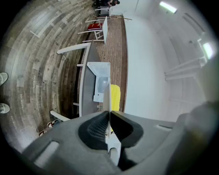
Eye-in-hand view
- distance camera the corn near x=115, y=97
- 16.1 cm.
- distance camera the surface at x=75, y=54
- 111.5 cm.
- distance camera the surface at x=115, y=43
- 138.4 cm.
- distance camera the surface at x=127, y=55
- 126.3 cm.
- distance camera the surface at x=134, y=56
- 122.1 cm.
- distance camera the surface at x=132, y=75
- 120.5 cm.
